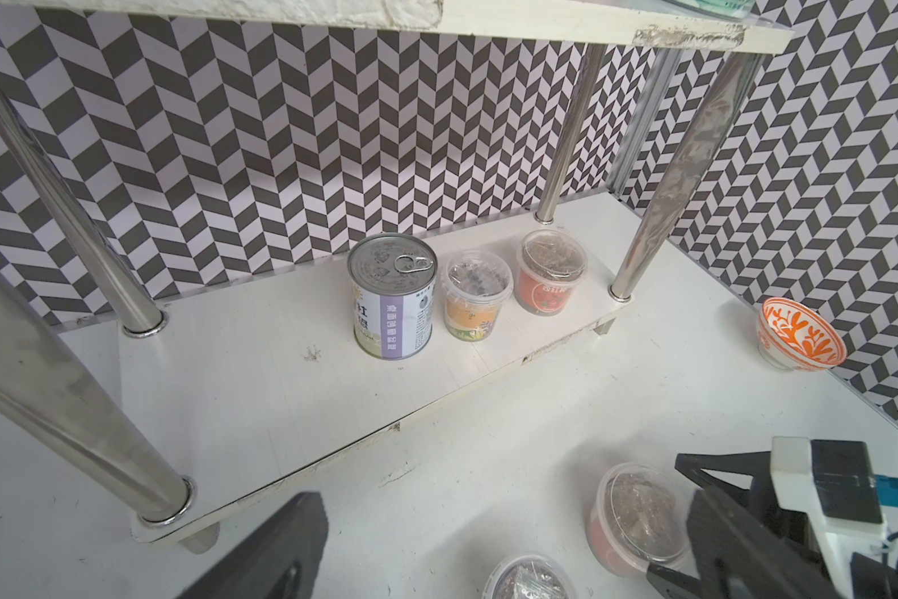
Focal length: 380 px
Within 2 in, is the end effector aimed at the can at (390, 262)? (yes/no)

no

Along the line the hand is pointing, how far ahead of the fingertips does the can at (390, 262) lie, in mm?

About 235 mm.

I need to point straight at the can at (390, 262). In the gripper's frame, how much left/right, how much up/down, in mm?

84 mm left, 45 mm down.

